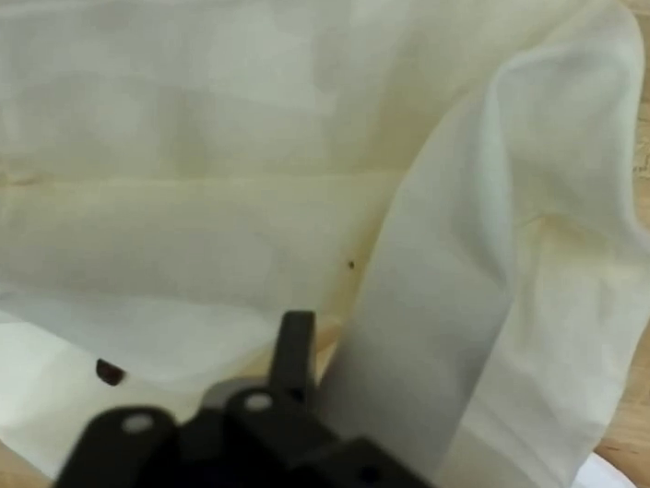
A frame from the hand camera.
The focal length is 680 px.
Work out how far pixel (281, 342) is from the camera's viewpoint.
13.9 centimeters
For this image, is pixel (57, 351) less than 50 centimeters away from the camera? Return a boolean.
True
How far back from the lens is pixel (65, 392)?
32.2 centimeters
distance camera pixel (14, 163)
20.4 centimeters
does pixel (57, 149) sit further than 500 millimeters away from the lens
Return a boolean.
False
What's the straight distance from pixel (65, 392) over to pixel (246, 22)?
20.9 centimeters
